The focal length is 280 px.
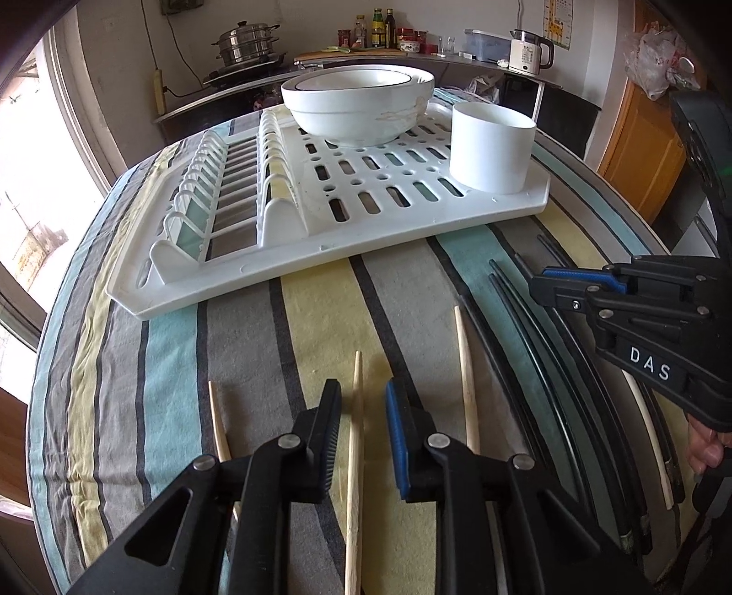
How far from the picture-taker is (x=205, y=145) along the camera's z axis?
0.25 m

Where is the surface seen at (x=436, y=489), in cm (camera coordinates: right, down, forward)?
(2.0, 4.6, 6.2)

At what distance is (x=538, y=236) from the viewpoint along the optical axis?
0.18 metres

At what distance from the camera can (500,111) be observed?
17.1 cm

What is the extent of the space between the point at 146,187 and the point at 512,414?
1.557 ft

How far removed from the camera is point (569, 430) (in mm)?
106

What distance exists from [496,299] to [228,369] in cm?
15.6

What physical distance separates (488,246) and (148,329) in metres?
0.24

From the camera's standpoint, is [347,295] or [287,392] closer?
[287,392]

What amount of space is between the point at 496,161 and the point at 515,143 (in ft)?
0.07

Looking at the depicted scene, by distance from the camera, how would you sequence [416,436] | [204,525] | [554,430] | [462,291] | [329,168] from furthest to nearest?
[329,168]
[462,291]
[554,430]
[416,436]
[204,525]

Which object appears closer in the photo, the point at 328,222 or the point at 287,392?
the point at 287,392

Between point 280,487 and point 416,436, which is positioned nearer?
point 280,487

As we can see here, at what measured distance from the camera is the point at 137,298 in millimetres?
149

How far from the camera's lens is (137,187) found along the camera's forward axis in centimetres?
29.4

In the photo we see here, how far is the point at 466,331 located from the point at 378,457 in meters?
0.08

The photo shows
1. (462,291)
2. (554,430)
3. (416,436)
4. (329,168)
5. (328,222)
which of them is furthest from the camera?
(329,168)

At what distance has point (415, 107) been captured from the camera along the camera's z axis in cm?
20.0

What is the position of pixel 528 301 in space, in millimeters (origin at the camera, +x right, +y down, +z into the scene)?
(101, -8, 149)

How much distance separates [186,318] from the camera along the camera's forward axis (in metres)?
0.16

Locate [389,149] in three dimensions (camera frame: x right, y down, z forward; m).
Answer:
(0.027, -0.164, 0.245)

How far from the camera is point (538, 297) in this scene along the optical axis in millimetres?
138

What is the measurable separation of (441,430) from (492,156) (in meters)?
0.18
